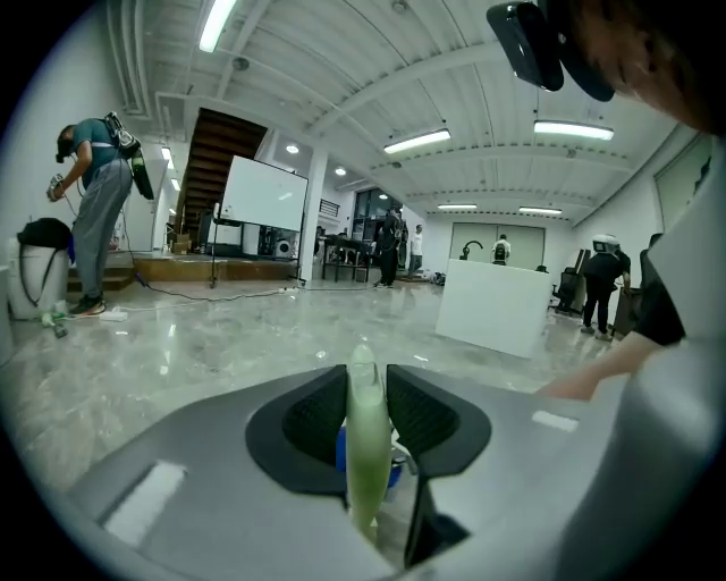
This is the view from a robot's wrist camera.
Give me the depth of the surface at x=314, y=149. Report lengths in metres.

2.78

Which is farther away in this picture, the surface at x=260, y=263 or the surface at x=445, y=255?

surface at x=445, y=255

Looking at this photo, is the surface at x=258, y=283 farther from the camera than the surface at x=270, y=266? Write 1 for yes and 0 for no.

0

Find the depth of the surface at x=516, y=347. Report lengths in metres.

0.89

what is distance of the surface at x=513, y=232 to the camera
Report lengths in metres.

4.93

